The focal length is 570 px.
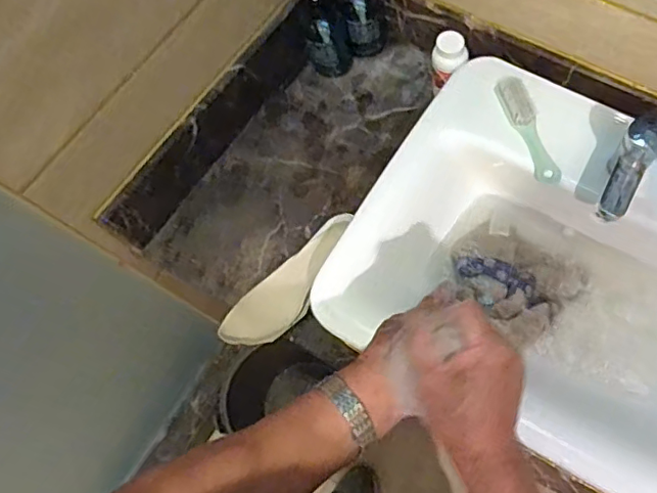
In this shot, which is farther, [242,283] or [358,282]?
[242,283]

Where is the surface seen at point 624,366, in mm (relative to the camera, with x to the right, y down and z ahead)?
(369, 151, 653)

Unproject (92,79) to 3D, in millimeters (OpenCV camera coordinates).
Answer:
(-249, -184, 694)

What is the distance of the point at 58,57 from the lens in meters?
0.659

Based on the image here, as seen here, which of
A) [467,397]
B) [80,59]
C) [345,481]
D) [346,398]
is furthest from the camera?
[345,481]

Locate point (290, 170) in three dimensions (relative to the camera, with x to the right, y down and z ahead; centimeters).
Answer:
(-4.9, -11.3, 87.6)

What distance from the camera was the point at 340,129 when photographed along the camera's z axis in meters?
0.886

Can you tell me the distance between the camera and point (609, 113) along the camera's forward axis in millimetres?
714

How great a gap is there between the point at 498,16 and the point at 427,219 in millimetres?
318

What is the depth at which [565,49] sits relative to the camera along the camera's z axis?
755mm

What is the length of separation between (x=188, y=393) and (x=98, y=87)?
80.5cm

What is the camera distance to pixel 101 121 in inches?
28.61

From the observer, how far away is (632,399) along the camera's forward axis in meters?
0.627

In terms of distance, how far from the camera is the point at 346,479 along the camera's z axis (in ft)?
4.147

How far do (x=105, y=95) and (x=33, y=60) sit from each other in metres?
0.083

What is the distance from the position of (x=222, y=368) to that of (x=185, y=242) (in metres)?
0.554

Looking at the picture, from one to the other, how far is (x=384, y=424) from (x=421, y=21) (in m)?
0.654

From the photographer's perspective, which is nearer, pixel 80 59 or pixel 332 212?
pixel 80 59

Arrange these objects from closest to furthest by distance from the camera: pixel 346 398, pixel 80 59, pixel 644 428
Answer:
pixel 346 398 < pixel 644 428 < pixel 80 59

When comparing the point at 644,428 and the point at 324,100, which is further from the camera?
the point at 324,100

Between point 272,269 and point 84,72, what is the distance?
315 mm

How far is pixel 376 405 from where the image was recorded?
0.480 metres

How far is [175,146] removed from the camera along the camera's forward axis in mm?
824
